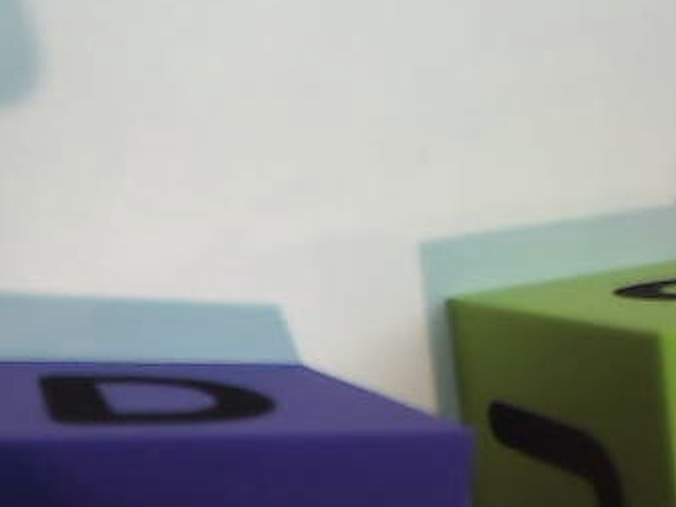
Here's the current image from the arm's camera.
closest to cam between the point at (602, 393) and the point at (214, 113)?
=> The point at (602, 393)
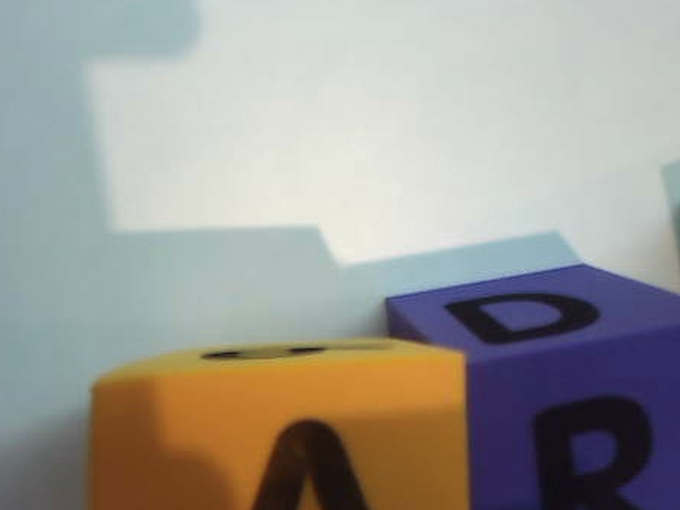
closest to cam between the point at (545, 171) and the point at (344, 363)?
=> The point at (344, 363)
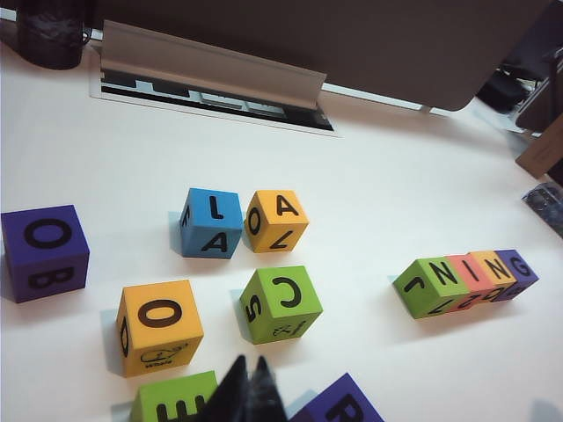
closest to cam between the point at (140, 32) and the point at (486, 204)?
=> The point at (140, 32)
